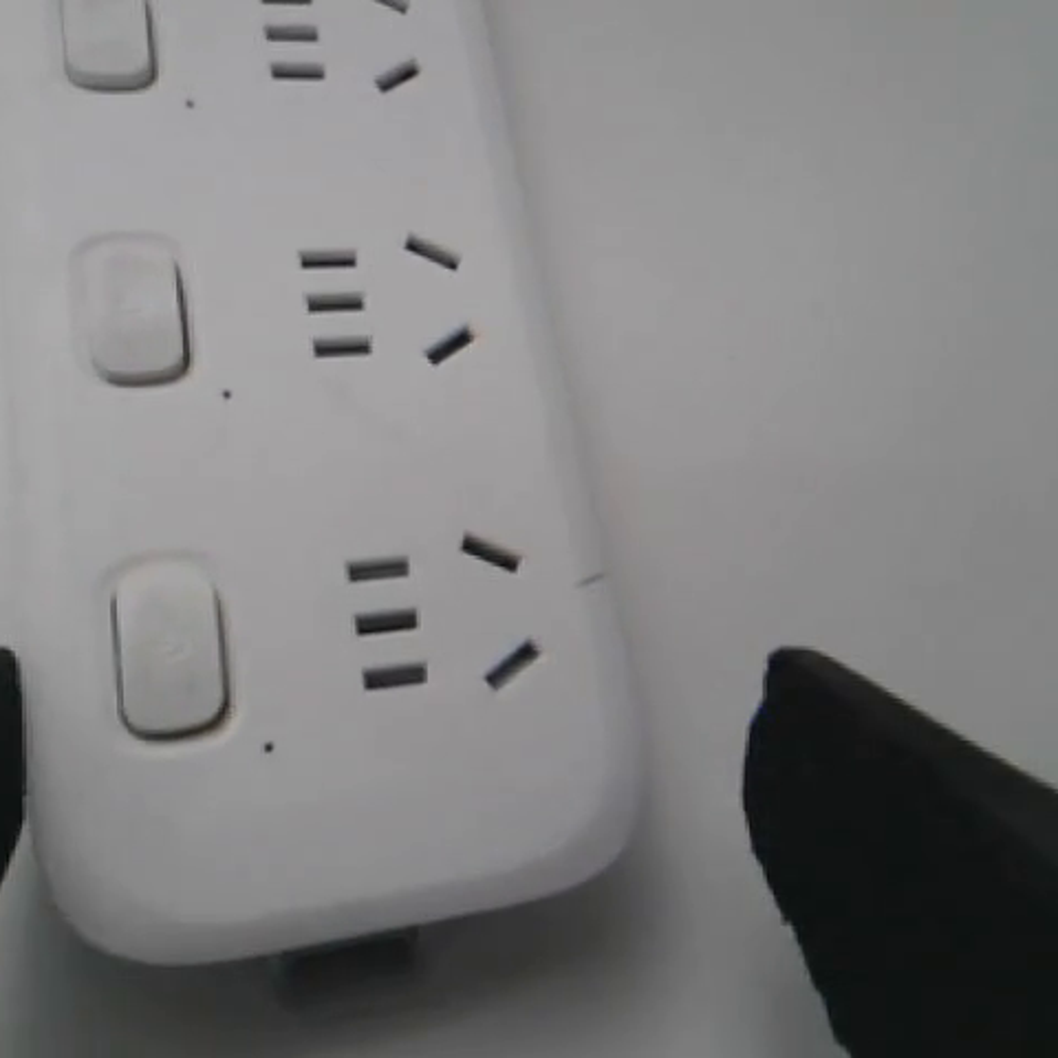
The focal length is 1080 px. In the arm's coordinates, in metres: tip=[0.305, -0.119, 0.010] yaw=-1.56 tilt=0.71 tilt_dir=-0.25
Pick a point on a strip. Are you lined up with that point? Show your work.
Strip: at (329, 441)
Where the gripper would land if lowered straight down: (403, 769)
Error right in the image ~ -0.010 m
Error up in the image ~ 0.037 m
Image right, in the arm's axes = (cos(yaw), sin(yaw)) = (cos(-1.56), sin(-1.56)) = (0.011, -1.000)
Image up, in the arm's axes = (-sin(yaw), cos(yaw)) = (1.000, 0.011)
Move = error right * image right + error up * image up = -0.010 * (0.011, -1.000) + 0.037 * (1.000, 0.011) = (0.037, 0.010) m
Goal = tip + move = (0.305, -0.119) + (0.037, 0.010) = (0.342, -0.109) m
Length of the move = sqrt(0.037**2 + 0.010**2) = 0.038 m
Lined up (within 0.02 m)? 0.038 >= 0.02, so no
